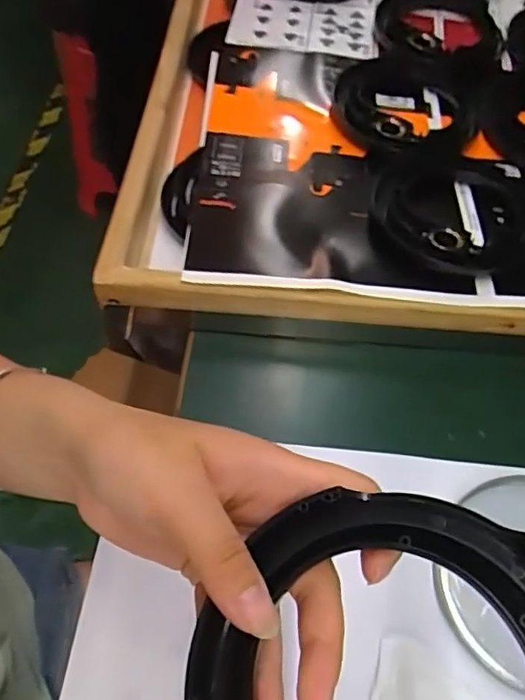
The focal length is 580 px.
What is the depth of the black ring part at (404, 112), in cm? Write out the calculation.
Edge pixels: (330, 111), (471, 111)
Real size ≈ 12.6 cm
Size in the image = 471 - 330 = 141 px
Depth = focal length * real size / size in the image = 580 * 12.6 / 141 = 51.8 cm
